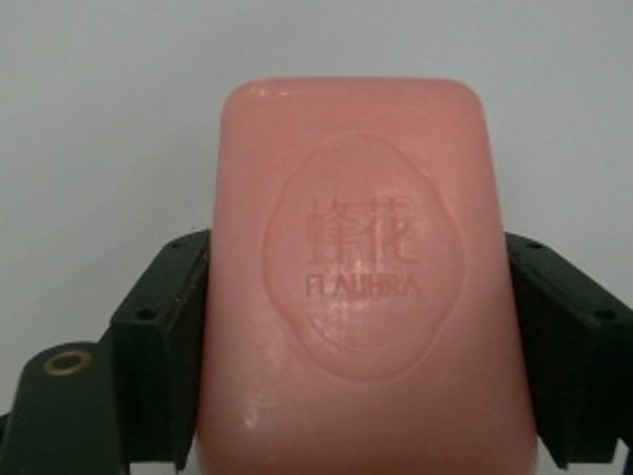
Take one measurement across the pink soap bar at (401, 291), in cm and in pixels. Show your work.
Actual size ≈ 5.0 cm
Edges: (209, 291), (511, 291)
Size in pixels = 511 − 209 = 302 px
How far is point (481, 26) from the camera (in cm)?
16.3
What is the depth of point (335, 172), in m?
0.087
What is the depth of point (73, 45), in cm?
16.1
